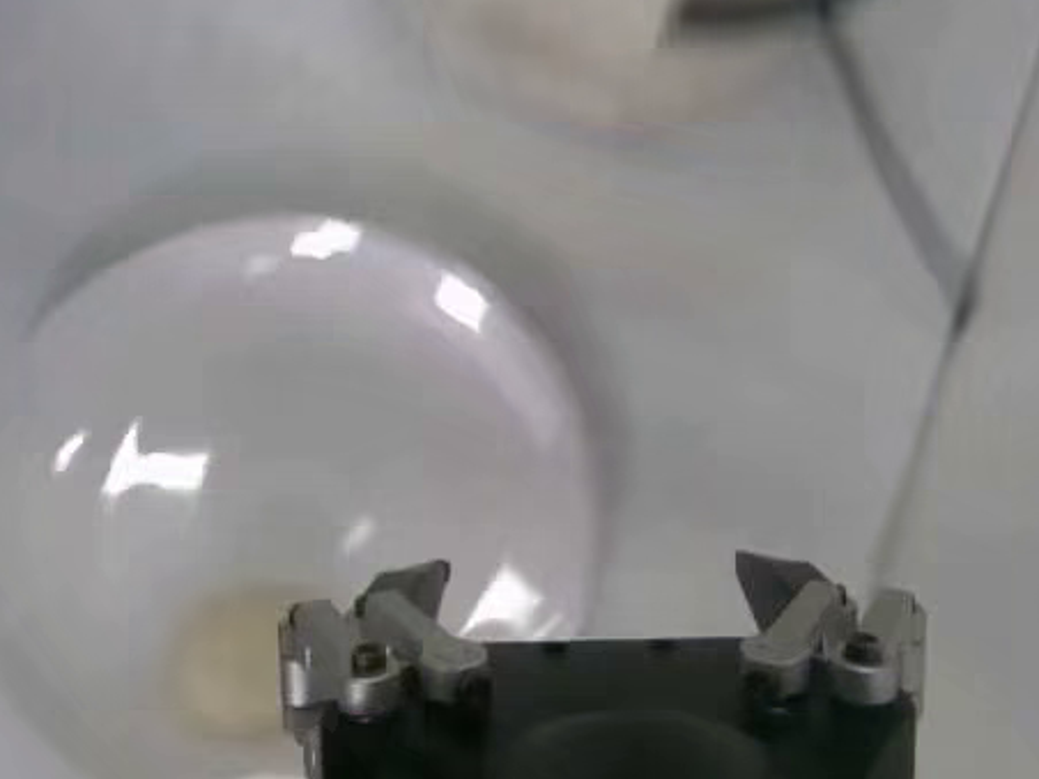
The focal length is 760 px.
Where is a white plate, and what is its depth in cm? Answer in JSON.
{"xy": [286, 417], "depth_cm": 40.7}
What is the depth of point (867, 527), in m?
0.489
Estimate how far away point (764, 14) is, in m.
0.272
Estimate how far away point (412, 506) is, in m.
0.423
